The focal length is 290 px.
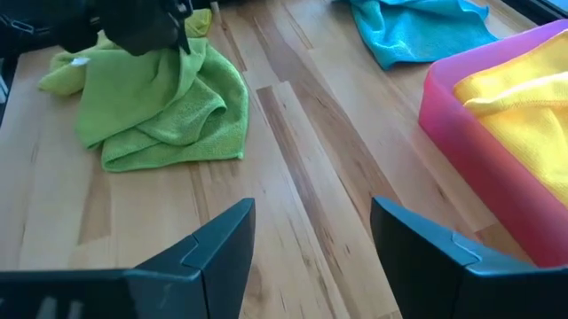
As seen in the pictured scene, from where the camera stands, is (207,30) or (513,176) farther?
(207,30)

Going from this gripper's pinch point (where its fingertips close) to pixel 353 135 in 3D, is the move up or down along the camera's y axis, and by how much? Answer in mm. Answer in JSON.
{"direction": "up", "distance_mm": 47}

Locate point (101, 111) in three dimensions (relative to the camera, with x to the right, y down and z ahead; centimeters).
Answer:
(-21.4, -5.7, 33.2)

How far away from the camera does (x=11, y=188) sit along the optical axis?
12.26 inches

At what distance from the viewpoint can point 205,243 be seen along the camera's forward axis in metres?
0.070

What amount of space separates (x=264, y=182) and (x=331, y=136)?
0.309 feet

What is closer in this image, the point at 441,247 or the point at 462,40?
the point at 441,247

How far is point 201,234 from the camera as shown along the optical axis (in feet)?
0.244

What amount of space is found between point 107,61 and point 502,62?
45.2 centimetres

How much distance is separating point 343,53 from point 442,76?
0.534 ft

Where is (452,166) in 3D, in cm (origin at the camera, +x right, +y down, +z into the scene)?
(17.2, 0.6, 29.7)

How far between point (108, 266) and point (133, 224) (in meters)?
0.041

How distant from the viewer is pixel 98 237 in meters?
0.275

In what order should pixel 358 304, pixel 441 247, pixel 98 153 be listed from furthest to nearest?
pixel 98 153, pixel 358 304, pixel 441 247

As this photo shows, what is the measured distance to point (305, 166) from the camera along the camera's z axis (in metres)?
0.307

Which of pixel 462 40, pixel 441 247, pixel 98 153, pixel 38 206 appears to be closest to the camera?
pixel 441 247

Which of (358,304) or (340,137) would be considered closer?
(358,304)

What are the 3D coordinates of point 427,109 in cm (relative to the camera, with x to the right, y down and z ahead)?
(15.0, -5.4, 30.4)

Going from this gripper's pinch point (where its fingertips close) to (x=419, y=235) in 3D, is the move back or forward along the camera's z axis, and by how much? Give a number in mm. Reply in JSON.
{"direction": "back", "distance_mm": 36}

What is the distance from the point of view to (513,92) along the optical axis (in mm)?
251

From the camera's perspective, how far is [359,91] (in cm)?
36.6

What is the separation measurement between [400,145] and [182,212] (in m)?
0.240

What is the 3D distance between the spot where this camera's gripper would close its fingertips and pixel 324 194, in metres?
0.181

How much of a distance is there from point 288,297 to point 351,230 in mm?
80

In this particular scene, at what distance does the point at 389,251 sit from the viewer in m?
0.090

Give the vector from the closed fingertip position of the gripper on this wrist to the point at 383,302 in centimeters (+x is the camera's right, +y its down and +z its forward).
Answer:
(6.8, 9.6, 12.1)

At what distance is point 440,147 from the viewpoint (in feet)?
1.005
